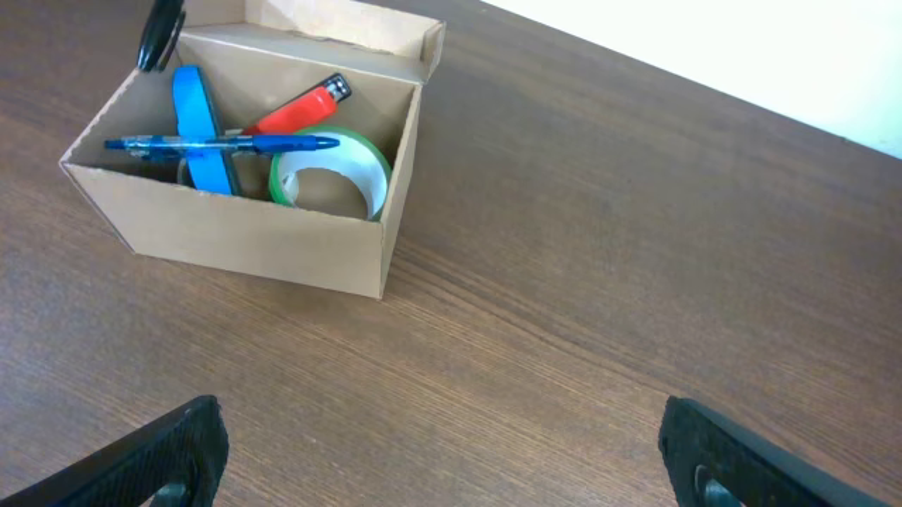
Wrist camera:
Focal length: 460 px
Which way and how far, horizontally and vertically, to line the fingers up with the box seen at (268,44) in cm? Round it. Answer in a sentence. Go 14 cm to the left and 7 cm up.
I need the distance from the fingertips to the green tape roll seen at (355,159). In cm, please. Round it. Answer in a sentence. The green tape roll seen at (355,159) is 30 cm away.
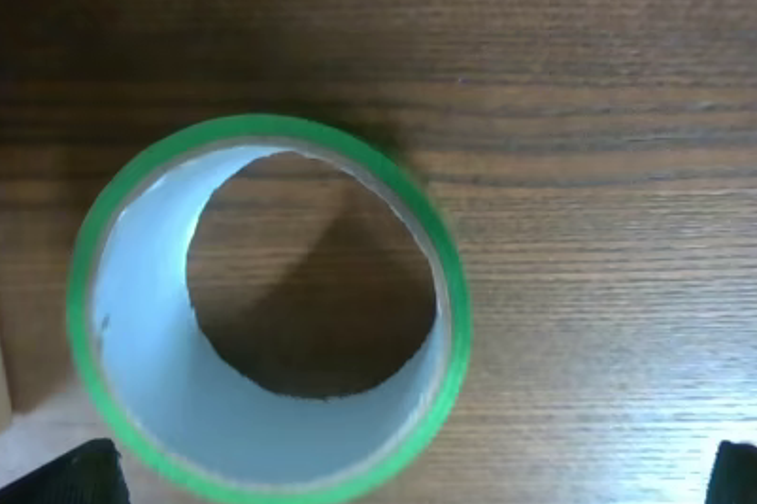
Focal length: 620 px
I need the distance from the fingertips to the green tape roll seen at (267,450). In cm, please. Round it. Answer in a sentence. The green tape roll seen at (267,450) is 8 cm away.
